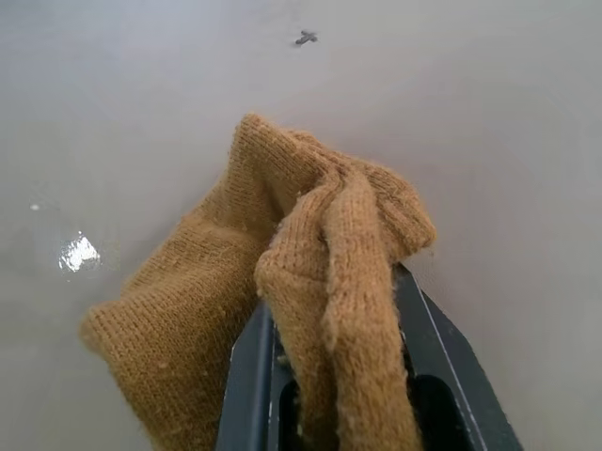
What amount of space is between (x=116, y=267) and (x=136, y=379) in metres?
0.056

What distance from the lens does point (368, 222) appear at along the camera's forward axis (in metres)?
0.074

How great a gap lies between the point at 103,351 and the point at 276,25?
123mm

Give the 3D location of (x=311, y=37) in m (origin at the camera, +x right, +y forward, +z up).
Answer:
(0.006, 0.132, 0.067)

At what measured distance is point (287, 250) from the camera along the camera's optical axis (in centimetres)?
7.3

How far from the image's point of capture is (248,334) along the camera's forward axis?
0.068 m

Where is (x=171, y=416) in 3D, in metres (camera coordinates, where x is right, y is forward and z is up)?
(-0.024, 0.071, -0.037)

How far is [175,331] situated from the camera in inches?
3.07

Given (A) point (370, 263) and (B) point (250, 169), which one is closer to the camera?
(A) point (370, 263)

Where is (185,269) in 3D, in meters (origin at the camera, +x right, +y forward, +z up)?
(-0.028, 0.096, -0.012)

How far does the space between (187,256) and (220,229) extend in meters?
0.011

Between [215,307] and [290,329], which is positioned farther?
[215,307]

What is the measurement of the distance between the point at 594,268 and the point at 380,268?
60mm

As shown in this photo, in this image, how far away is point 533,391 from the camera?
0.079m

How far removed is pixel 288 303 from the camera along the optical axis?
65 millimetres

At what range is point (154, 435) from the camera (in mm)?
70

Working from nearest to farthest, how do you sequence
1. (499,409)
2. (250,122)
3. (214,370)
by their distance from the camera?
1. (499,409)
2. (214,370)
3. (250,122)

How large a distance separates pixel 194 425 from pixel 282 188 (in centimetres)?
5.7

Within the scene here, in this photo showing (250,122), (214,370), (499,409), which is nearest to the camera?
(499,409)

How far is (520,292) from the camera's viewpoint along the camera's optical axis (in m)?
0.088

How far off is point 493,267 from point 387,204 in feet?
0.105

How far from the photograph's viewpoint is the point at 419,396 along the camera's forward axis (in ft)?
0.192
